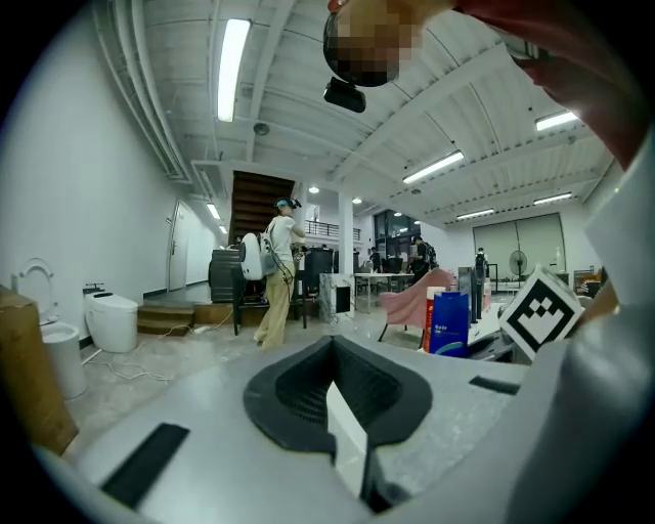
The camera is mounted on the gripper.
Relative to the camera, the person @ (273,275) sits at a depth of 58 inches.
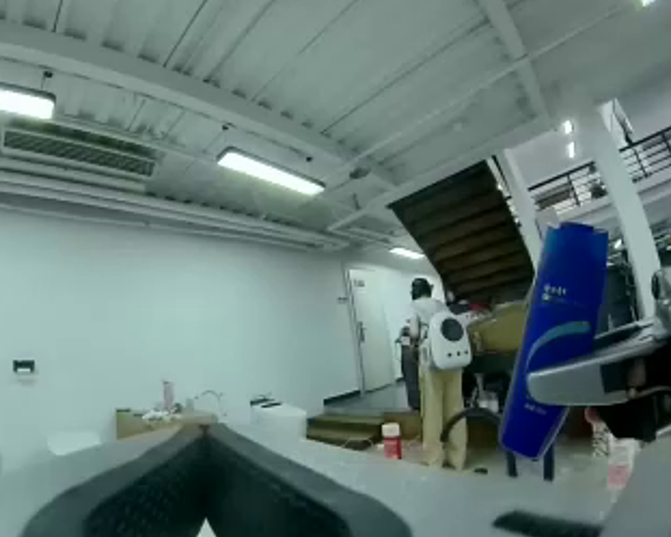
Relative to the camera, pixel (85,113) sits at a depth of 69 inches.
